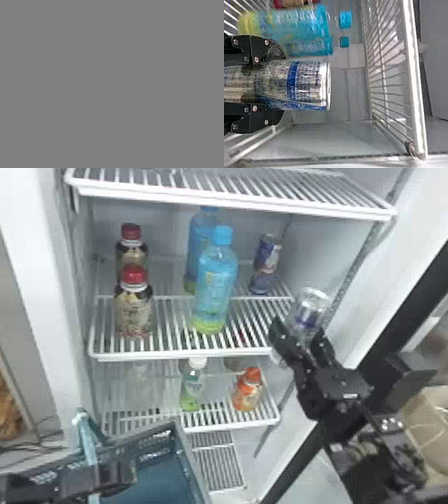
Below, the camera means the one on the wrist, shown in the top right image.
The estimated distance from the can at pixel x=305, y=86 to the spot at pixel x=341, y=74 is 412 mm.
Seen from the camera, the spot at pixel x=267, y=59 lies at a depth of 158 mm.
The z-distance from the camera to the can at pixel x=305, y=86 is 146 mm.
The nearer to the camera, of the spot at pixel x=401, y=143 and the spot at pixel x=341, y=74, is the spot at pixel x=401, y=143.
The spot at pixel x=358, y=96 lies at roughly 552 mm from the camera.
